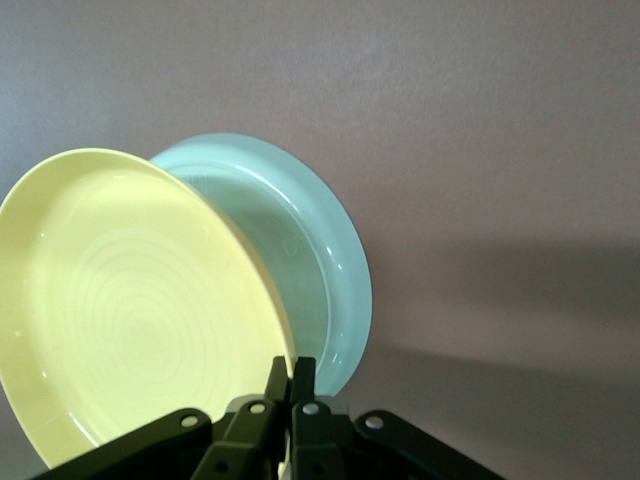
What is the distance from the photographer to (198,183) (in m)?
0.218

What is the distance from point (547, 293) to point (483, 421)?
0.075 meters

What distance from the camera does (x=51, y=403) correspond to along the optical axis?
0.681 feet

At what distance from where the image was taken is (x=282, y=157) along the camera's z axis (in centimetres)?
20.6

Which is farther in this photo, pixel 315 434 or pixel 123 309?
pixel 123 309

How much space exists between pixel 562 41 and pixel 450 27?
45 mm

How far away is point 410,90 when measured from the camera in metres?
0.181

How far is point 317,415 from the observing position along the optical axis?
0.115 metres

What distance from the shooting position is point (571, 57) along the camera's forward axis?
0.156 metres

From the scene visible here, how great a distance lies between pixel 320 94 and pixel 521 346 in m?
0.158

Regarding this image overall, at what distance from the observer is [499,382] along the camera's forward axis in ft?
0.626

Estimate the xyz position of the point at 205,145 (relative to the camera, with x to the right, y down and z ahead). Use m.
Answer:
(-0.067, -0.055, 0.219)

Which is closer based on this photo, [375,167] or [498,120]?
[498,120]

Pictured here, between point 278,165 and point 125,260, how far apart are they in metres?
0.088

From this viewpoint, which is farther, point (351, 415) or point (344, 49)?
point (351, 415)

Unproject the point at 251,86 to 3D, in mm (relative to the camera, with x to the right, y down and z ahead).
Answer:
(-38, -84, 208)

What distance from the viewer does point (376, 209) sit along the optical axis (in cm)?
19.7

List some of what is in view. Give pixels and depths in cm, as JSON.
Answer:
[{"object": "green plate", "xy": [300, 251], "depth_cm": 20.6}, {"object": "table", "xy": [499, 120], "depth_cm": 17.0}, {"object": "yellow plate", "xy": [120, 311], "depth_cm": 18.9}]
